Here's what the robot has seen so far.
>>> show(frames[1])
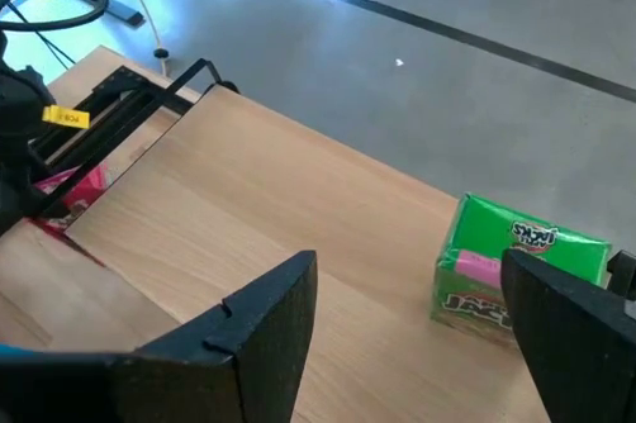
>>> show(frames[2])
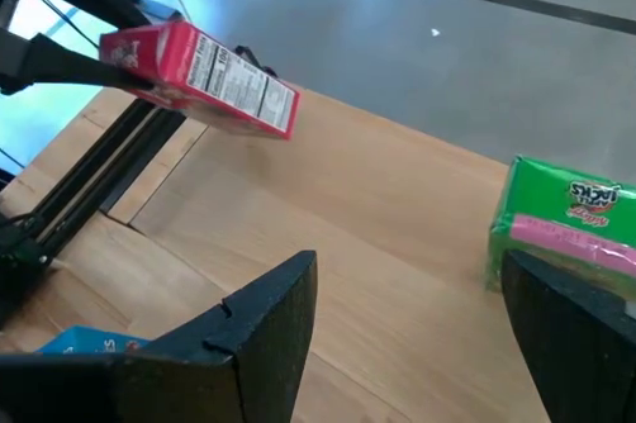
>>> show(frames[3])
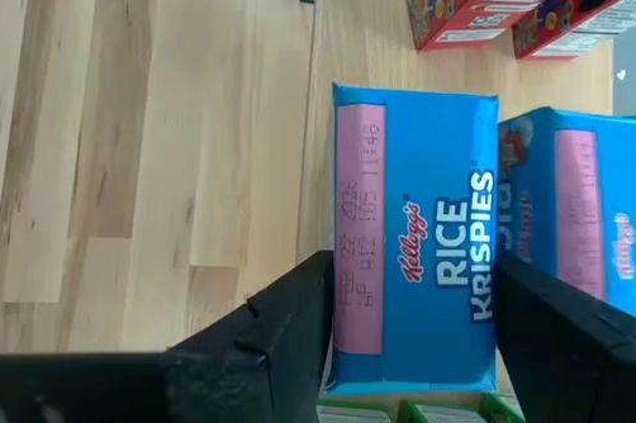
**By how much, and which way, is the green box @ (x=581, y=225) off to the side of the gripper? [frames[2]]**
Right 3.0 inches

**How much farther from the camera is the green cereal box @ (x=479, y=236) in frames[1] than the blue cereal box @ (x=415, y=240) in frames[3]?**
3.9 inches

